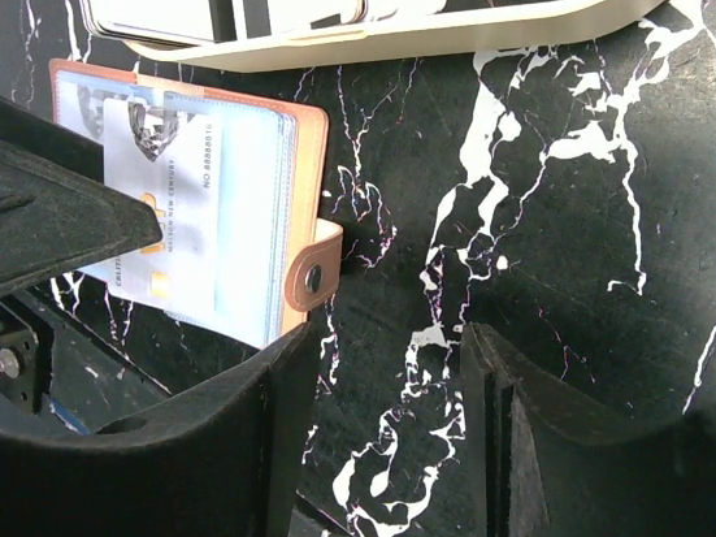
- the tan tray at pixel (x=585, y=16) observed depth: 11.1 centimetres.
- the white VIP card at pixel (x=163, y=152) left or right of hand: Left.
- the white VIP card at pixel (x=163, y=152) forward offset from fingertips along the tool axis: 8.7 centimetres.
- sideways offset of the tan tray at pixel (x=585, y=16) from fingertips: Right 4.6 centimetres.
